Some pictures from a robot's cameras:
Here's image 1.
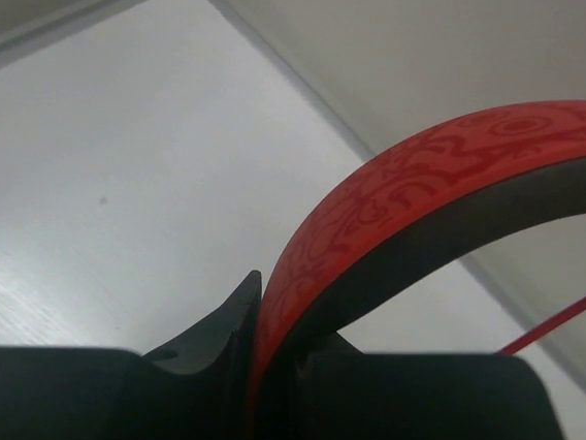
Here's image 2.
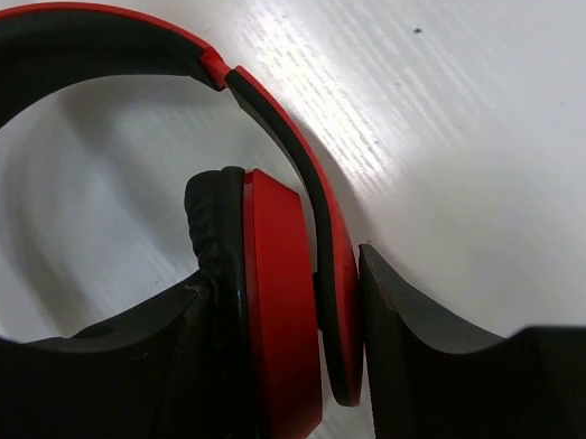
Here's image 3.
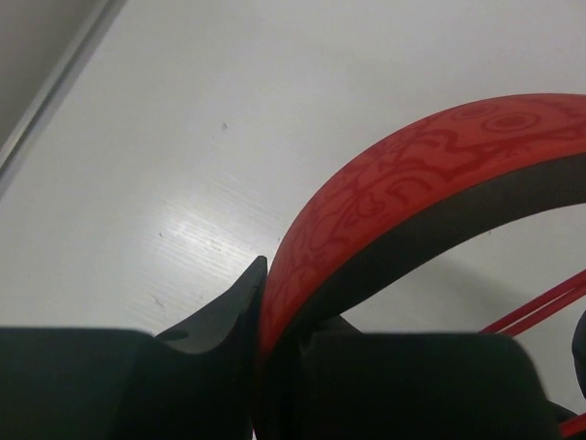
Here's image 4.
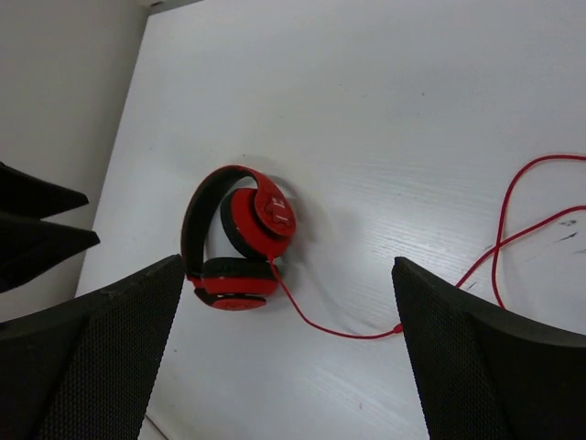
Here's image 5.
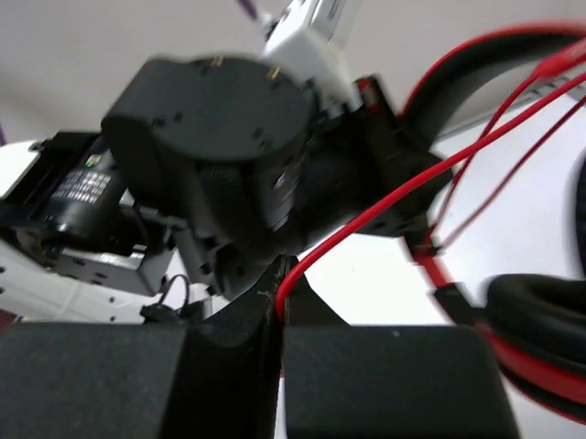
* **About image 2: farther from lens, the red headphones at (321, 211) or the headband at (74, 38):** headband
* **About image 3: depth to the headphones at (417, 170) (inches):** 3
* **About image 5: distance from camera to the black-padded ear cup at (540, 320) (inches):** 6
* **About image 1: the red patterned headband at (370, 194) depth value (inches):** 3
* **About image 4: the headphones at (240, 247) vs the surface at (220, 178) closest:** headphones at (240, 247)
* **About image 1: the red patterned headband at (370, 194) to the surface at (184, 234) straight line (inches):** 14
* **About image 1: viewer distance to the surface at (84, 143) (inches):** 15
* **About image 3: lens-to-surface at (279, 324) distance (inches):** 3
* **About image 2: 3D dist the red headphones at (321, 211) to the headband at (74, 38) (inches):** 4
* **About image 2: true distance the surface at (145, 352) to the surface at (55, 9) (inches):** 5
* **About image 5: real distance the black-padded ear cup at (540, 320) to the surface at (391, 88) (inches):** 21
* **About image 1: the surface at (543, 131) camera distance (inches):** 3
